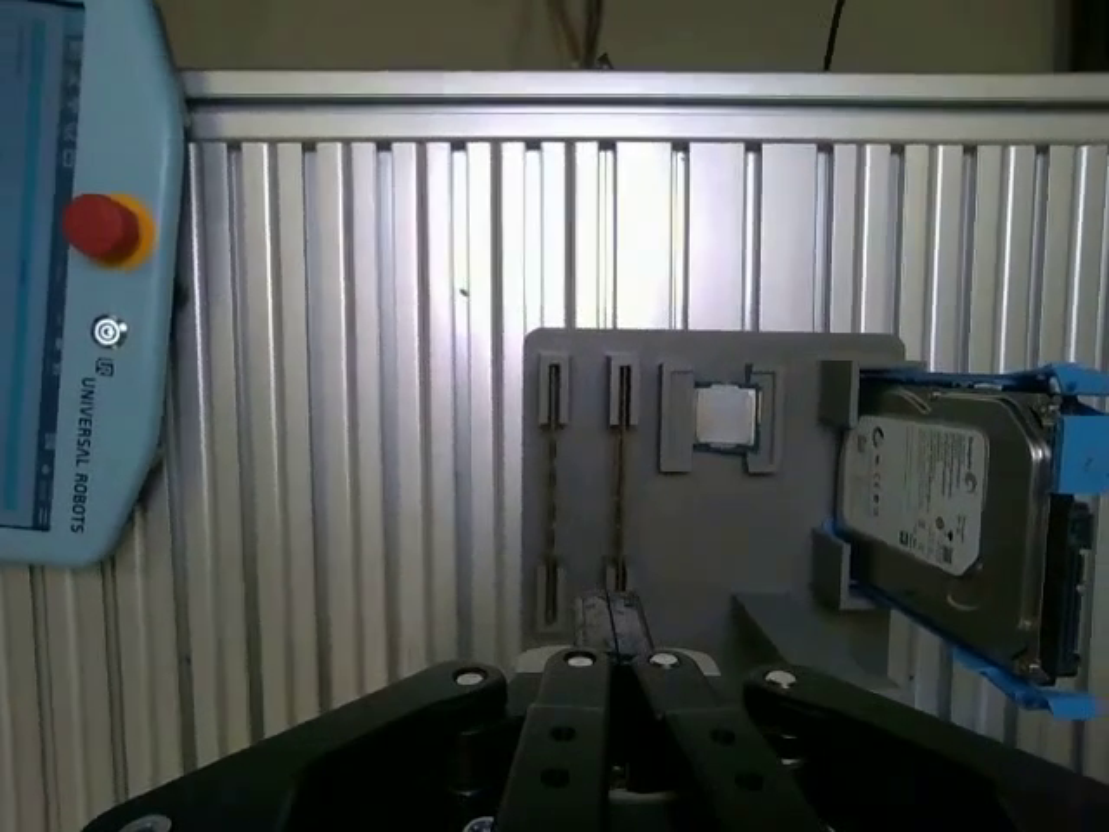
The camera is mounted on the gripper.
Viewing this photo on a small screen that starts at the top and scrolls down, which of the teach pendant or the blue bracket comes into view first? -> The teach pendant.
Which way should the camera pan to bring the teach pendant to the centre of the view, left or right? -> Left.
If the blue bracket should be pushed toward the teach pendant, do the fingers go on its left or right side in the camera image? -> Right.
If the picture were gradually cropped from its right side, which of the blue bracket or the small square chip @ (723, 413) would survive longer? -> The small square chip.
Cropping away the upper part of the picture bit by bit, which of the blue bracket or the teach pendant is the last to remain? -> The blue bracket.
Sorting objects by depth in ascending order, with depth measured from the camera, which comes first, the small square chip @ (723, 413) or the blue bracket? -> The blue bracket.
